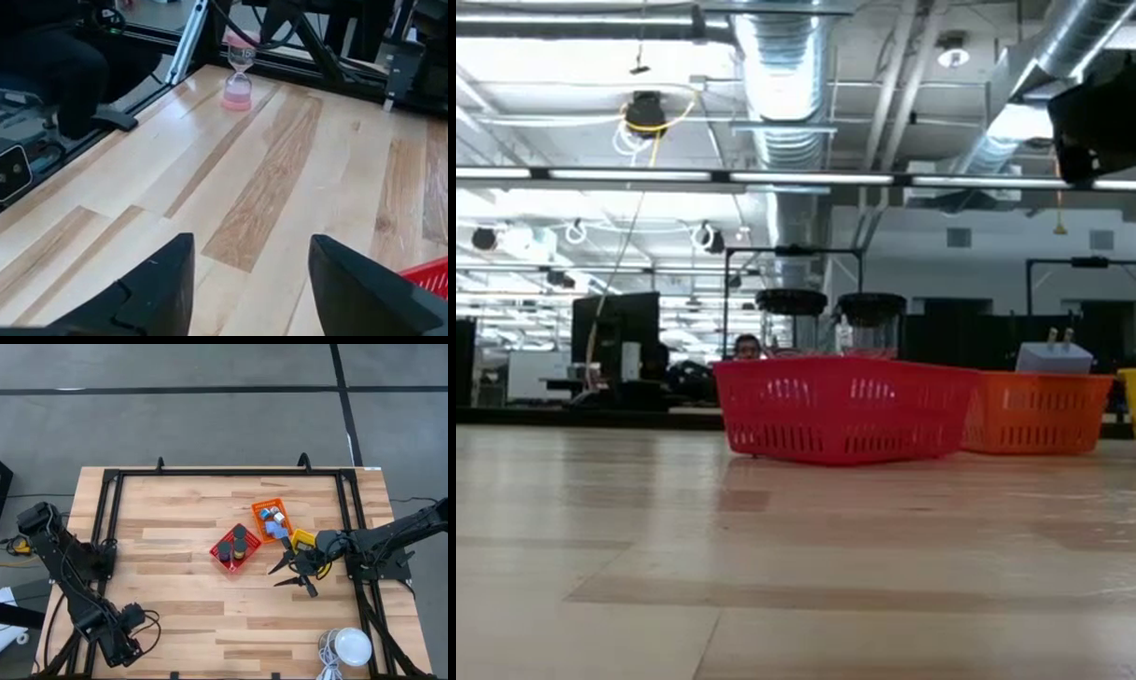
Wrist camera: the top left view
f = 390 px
Q: Camera-to-timer at [238, 80] range (cm)? Answer in a sentence.
A: The camera sees the timer at [238, 80] at a depth of 55.1cm.
Q: Need the closer of pixel [446, 243] and pixel [382, 148] to the camera. Answer in a sentence.
A: Of pixel [446, 243] and pixel [382, 148], the one in front from the camera's view is pixel [446, 243].
Q: Which has the larger distance to the camera, pixel [253, 189] or pixel [150, 32]? Answer in a sentence.
A: Of pixel [253, 189] and pixel [150, 32], the one with the larger depth is pixel [150, 32].
Q: depth from camera for pixel [217, 28]
Use cm. Answer in a sentence.
A: Relative to the camera, pixel [217, 28] sits at a depth of 66.0cm.
